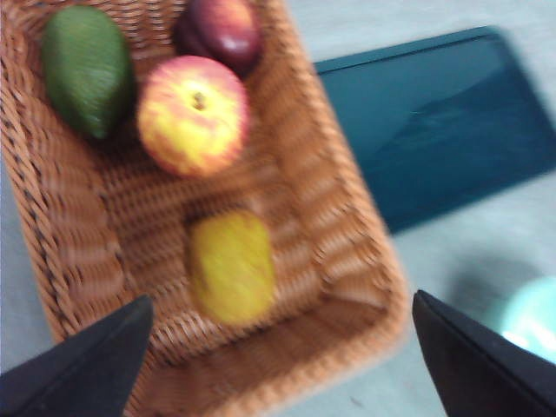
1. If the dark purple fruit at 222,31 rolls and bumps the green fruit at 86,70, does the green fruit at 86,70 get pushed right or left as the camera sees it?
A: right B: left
B: left
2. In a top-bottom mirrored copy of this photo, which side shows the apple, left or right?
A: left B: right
A: left
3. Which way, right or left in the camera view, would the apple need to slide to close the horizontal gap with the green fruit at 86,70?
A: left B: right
A: left
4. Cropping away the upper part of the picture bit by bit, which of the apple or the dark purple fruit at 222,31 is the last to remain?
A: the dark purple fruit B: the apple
B: the apple
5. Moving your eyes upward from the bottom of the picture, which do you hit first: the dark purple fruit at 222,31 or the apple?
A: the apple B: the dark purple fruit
A: the apple
